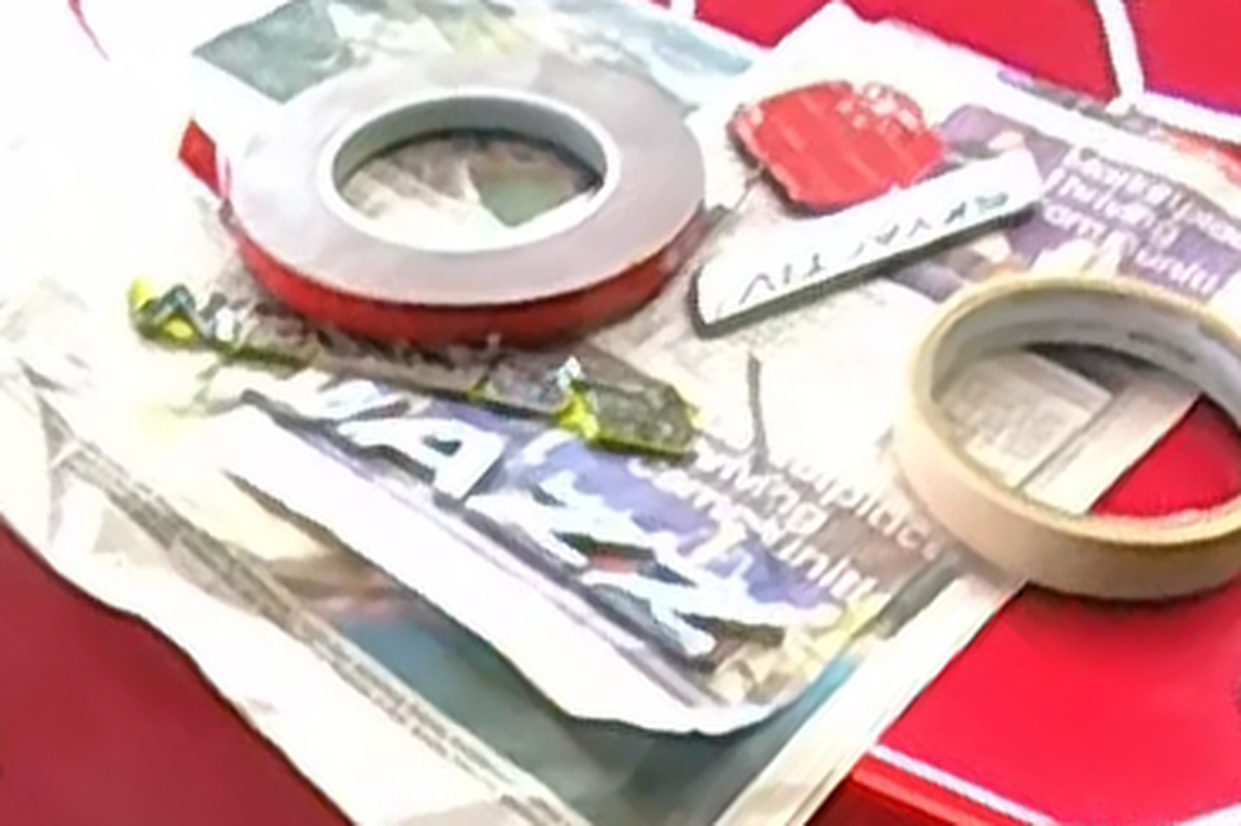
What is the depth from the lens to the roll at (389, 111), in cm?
55.4
